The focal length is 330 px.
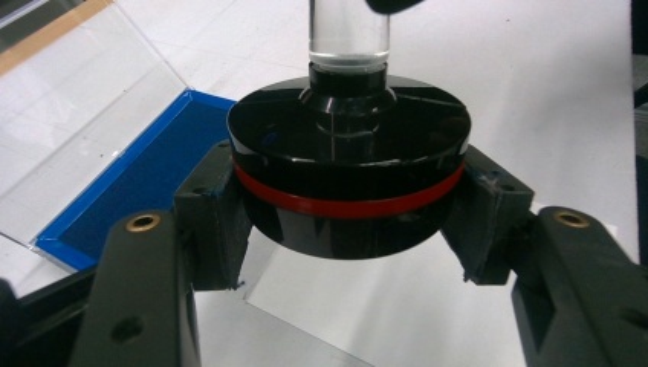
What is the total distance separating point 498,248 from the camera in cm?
7.6

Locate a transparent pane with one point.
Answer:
(86, 112)

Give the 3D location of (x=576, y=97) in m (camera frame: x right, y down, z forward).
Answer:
(0.165, -0.056, 0.213)

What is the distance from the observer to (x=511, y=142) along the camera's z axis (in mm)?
197

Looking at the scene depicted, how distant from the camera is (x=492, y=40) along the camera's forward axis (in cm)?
25.7

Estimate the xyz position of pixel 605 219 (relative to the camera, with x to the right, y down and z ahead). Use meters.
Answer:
(0.141, 0.018, 0.163)

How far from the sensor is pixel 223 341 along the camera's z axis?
150mm

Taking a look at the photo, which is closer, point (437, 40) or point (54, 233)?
point (54, 233)

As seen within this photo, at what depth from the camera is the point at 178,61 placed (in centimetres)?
29.2

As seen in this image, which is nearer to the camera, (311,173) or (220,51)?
(311,173)

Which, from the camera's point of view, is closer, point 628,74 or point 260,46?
point 628,74

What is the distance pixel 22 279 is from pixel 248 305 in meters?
0.133

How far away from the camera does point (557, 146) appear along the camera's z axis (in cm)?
19.2

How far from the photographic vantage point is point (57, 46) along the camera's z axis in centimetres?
33.4

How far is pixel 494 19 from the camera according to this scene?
0.899 ft

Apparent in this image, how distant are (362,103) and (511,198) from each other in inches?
1.52

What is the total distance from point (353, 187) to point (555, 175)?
0.554ft

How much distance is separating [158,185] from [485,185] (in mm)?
175
